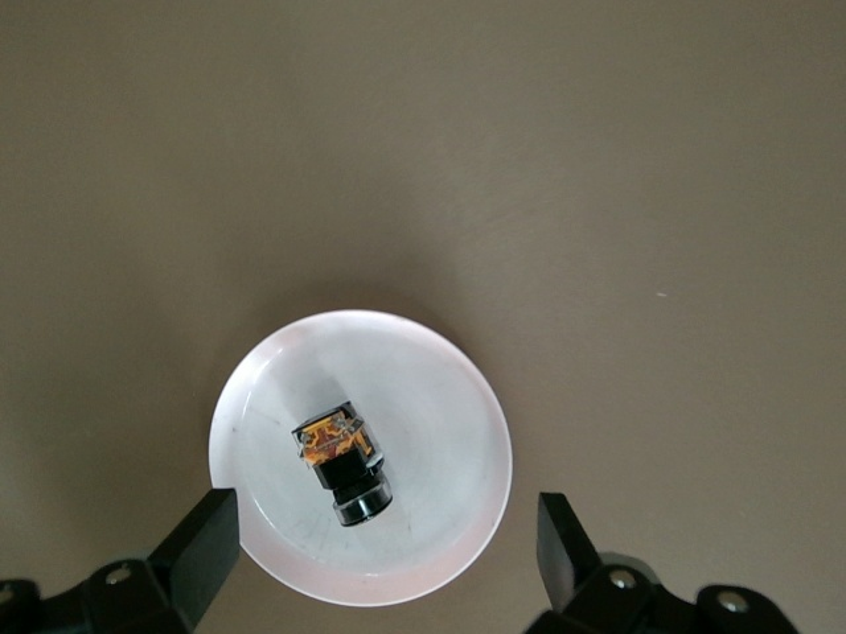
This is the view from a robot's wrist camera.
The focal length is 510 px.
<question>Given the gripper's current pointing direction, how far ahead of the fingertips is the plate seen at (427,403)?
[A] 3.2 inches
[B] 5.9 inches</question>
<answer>[B]</answer>
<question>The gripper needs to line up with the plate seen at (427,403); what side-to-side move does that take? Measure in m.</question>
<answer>0.013 metres right</answer>
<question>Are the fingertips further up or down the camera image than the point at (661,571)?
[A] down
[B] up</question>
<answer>[B]</answer>
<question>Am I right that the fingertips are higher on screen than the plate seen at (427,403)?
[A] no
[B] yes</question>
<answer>[A]</answer>
